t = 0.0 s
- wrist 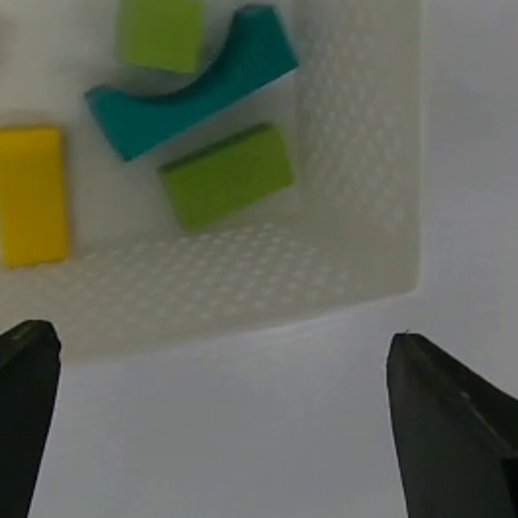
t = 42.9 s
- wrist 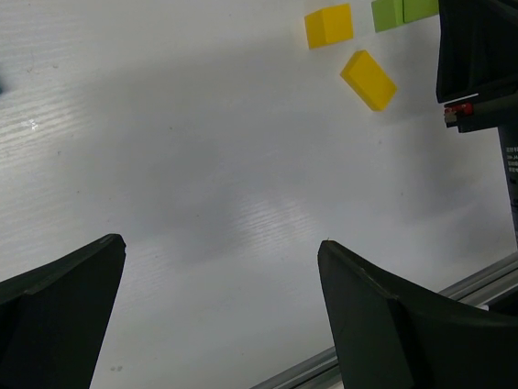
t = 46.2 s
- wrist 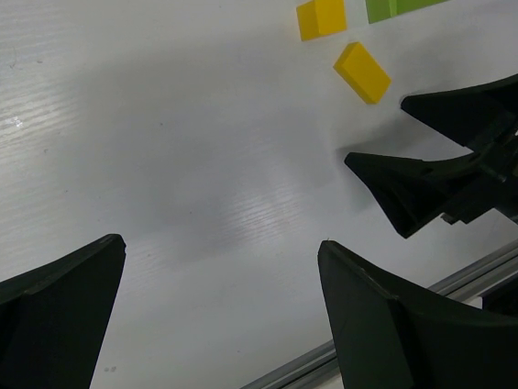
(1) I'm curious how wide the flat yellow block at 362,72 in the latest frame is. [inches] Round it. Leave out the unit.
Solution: 1
